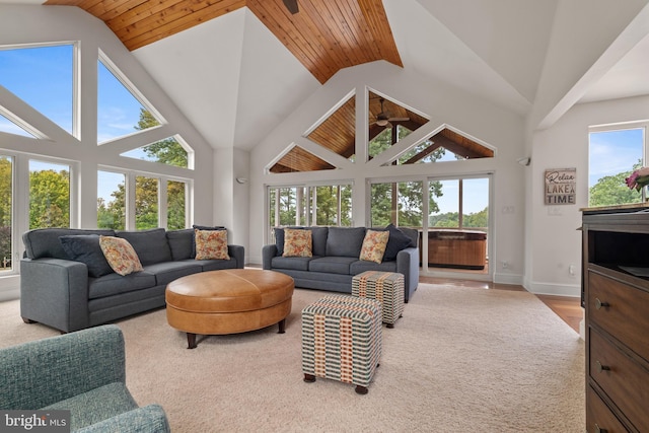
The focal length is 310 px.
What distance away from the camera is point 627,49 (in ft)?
7.91

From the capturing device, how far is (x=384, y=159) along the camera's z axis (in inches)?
239

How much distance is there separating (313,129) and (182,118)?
2747 millimetres

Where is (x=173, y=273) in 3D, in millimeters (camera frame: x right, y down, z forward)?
(-1857, 700, 3777)

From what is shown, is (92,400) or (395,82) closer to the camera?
(92,400)

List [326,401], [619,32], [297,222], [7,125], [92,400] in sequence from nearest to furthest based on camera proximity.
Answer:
[92,400] < [326,401] < [619,32] < [7,125] < [297,222]

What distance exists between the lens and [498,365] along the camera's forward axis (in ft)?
7.54

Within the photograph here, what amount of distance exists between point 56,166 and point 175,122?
88.2 inches

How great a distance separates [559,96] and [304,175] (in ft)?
15.2

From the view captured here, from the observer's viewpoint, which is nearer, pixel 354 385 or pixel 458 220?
pixel 354 385

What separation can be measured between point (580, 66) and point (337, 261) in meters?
3.38

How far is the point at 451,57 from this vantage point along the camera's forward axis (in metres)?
4.42

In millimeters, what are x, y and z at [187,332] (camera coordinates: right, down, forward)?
(-1172, 986, 2613)

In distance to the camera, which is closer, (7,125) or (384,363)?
(384,363)

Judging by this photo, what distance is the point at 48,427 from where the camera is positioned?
2.95 ft

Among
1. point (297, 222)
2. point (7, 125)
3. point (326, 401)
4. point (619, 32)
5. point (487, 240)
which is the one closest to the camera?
point (326, 401)

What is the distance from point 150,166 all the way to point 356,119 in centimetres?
413

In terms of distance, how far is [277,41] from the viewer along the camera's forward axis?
16.6 ft

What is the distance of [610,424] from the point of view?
3.85ft

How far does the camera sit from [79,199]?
4723 millimetres

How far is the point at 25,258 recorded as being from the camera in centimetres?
321

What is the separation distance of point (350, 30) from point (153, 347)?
17.0 ft

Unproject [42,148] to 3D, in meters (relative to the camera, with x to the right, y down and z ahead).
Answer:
(-3.93, -0.94, 4.26)
